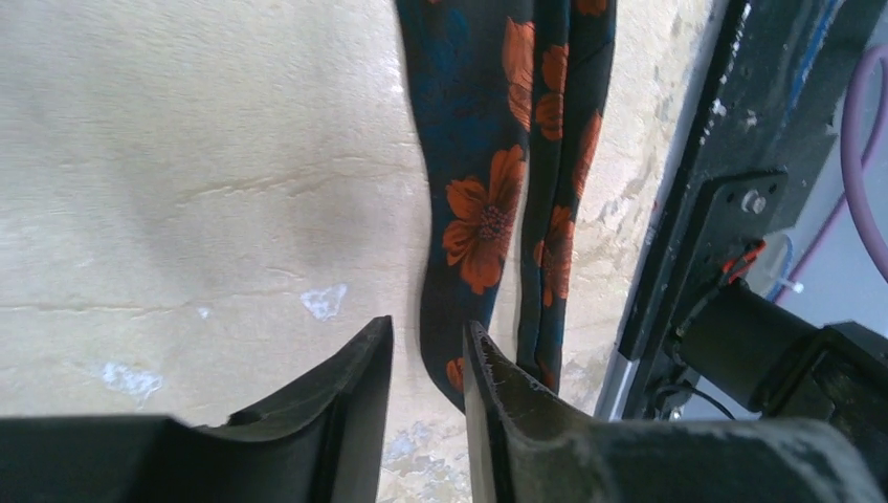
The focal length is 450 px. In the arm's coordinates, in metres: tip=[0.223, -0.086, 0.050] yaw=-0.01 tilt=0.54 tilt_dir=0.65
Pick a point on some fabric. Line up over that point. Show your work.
Fabric: pixel (510, 58)
Spot straight below the gripper: (385, 266)
Error right in the image ≈ 0.048 m
Error up in the image ≈ 0.076 m
Image right, in the arm's axes = (cos(yaw), sin(yaw)) = (cos(-0.01), sin(-0.01)) = (1.000, -0.010)
Image up, in the arm's axes = (-sin(yaw), cos(yaw)) = (0.010, 1.000)
Move = error right × image right + error up × image up = 0.048 × (1.000, -0.010) + 0.076 × (0.010, 1.000) = (0.049, 0.076) m
Target = tip + move = (0.223, -0.086) + (0.049, 0.076) = (0.272, -0.010) m
Distance to move = √(0.049² + 0.076²) = 0.090 m
Lined up already (within 0.02 m)? 0.090 ≥ 0.02, so no
